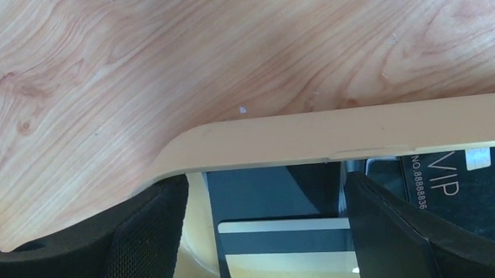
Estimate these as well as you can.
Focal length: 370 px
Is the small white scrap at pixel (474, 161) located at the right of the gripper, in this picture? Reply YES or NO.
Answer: YES
